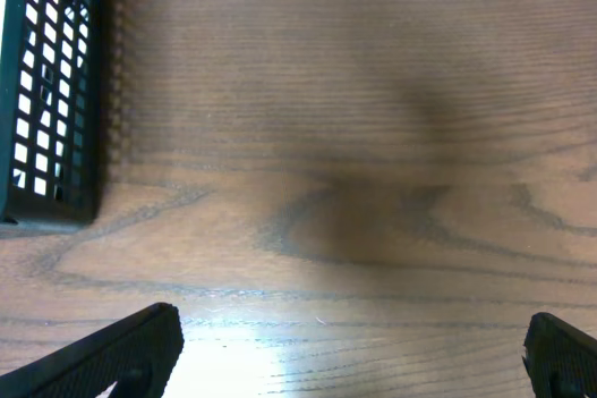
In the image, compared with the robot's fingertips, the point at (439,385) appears lower.
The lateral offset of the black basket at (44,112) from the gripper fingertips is 0.157 m left.
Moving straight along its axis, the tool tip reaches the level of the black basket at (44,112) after 0.115 m.
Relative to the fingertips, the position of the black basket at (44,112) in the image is higher.
